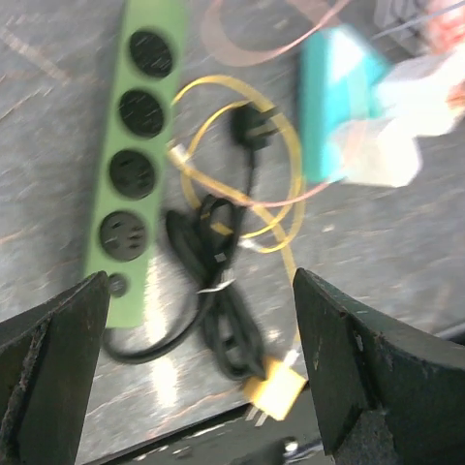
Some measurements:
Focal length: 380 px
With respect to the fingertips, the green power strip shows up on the left side of the frame.
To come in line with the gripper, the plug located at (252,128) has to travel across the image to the left.
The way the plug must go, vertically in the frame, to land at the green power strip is up.
